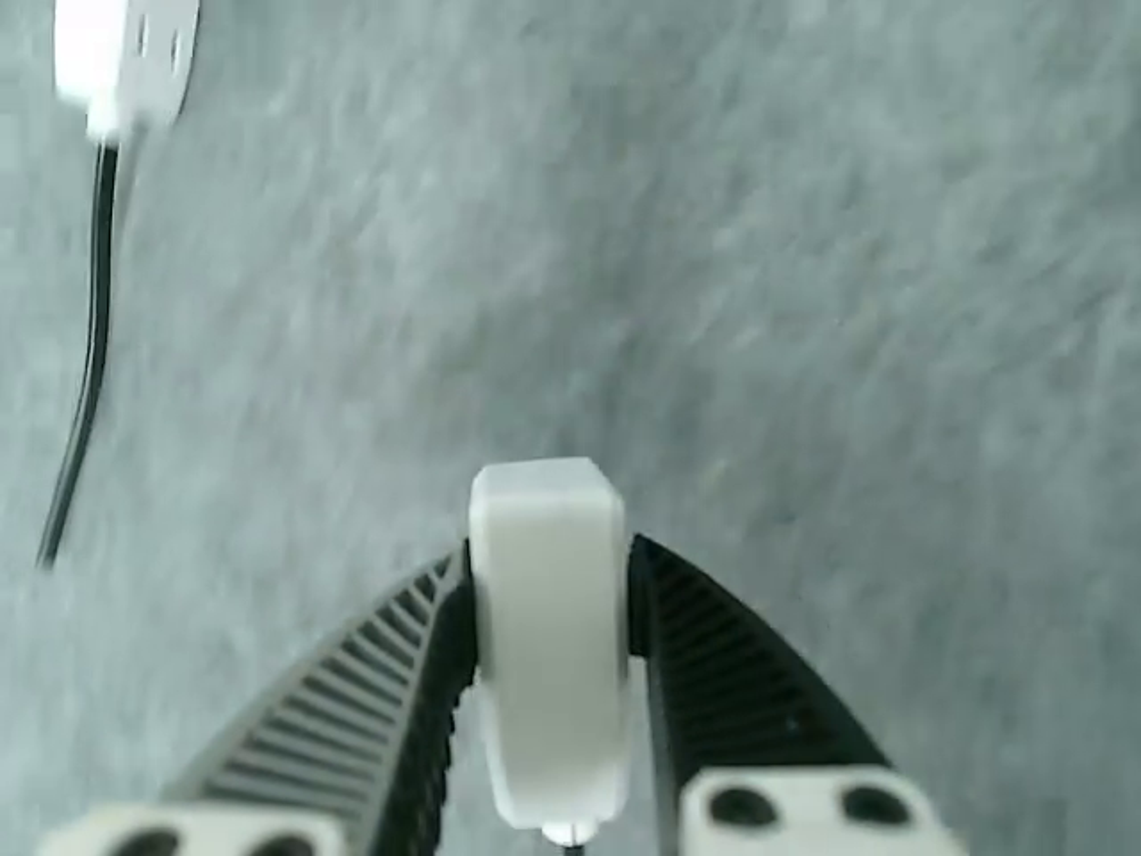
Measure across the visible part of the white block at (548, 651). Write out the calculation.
Actual size ≈ 2.2 cm
Edge pixels: (478, 652), (627, 650)
Size in pixels = sqrt((627 - 478)^2 + (652 - 650)^2) = 149 px
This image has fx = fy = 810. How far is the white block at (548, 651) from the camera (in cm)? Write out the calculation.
Depth = focal length * actual size / size in pixels = 810 * 2.2 / 149 = 12.0 cm
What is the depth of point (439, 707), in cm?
10.0
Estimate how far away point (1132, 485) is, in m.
0.135
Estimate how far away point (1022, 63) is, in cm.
13.1
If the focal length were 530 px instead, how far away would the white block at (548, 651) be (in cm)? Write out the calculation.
Depth = focal length * actual size / size in pixels = 530 * 2.2 / 149 = 7.8 cm
